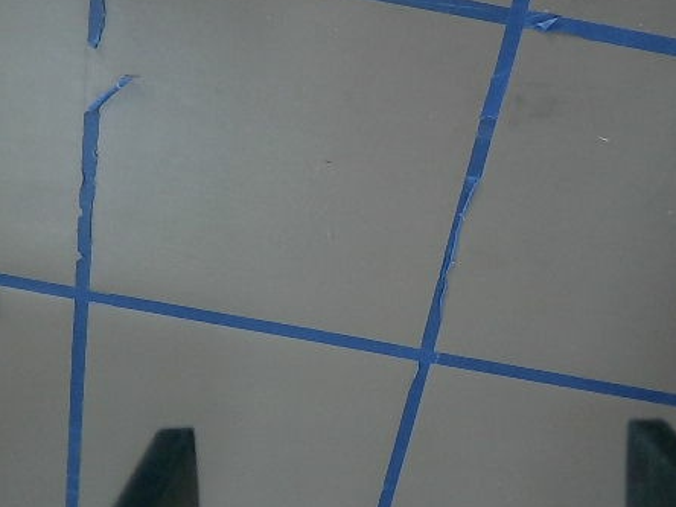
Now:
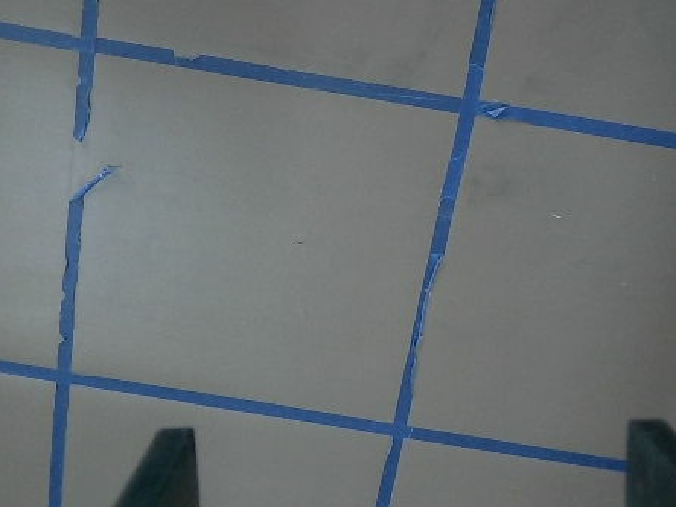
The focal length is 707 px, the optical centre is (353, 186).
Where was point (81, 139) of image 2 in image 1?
[96, 45]
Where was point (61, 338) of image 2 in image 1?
[79, 256]
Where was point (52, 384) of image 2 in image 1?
[71, 301]
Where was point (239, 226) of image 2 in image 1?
[265, 142]
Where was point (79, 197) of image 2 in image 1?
[95, 108]
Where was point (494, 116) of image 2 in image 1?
[543, 28]
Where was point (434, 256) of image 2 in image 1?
[471, 179]
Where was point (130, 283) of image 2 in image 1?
[149, 201]
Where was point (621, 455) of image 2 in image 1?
[652, 386]
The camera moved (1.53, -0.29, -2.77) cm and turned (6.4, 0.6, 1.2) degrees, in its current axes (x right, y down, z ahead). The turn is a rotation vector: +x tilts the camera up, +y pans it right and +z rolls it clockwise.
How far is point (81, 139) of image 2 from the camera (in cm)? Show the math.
In image 1: (96, 45)
Lens distortion: small
Without the rotation = (96, 45) rotated by (-6.4, -0.6, -1.2) degrees = (90, 131)
Shift in x = 90 - 81 = 9 px, too small to triangulate
Estimated depth: about 45.7 cm
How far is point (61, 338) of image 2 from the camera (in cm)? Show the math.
In image 1: (79, 256)
Lens distortion: small
Without the rotation = (79, 256) rotated by (-6.4, -0.6, -1.2) degrees = (68, 343)
Shift in x = 68 - 61 = 7 px, too small to triangulate
Estimated depth: about 49.3 cm
